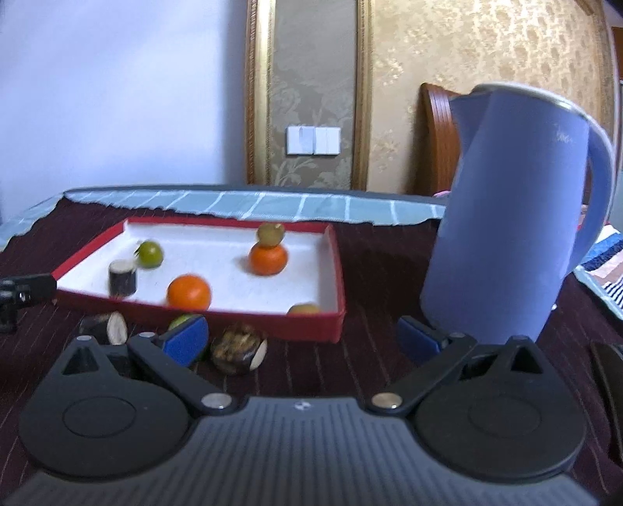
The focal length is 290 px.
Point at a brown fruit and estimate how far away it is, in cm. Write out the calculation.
Pixel: (271, 234)
Edge pixels: (257, 234), (284, 234)
Size in pixels = 284 - 257 = 27 px
True size ≈ 2.9 cm
Distance = focal length · true size / size in pixels = 290 · 2.9 / 27 = 31.1 cm
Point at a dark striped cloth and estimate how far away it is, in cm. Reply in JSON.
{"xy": [384, 260], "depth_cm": 36.8}
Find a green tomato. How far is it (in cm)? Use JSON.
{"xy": [150, 253], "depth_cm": 31.9}
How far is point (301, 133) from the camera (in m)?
0.88
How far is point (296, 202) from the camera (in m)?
0.58
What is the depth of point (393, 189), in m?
1.08
